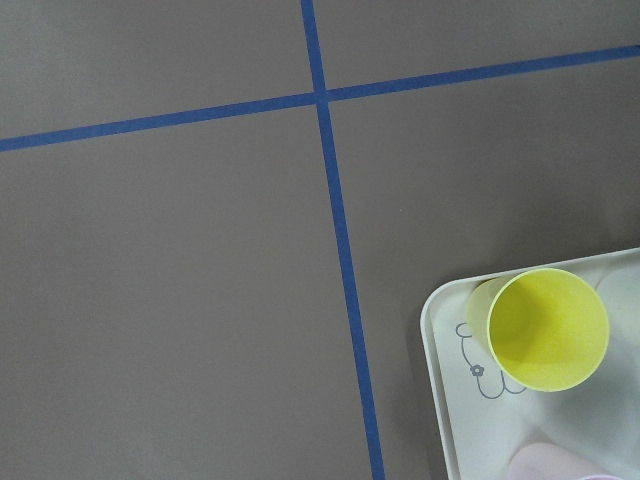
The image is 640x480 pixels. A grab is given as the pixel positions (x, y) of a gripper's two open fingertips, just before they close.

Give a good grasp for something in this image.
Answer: [[510, 386], [548, 262]]

